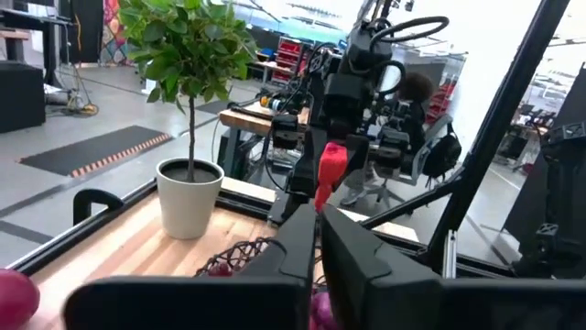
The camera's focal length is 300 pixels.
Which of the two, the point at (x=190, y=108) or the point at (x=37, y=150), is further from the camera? point at (x=37, y=150)
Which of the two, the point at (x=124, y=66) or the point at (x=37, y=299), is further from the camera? point at (x=124, y=66)
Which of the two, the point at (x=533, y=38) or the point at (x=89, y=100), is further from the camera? point at (x=89, y=100)
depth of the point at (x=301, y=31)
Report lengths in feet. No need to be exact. 16
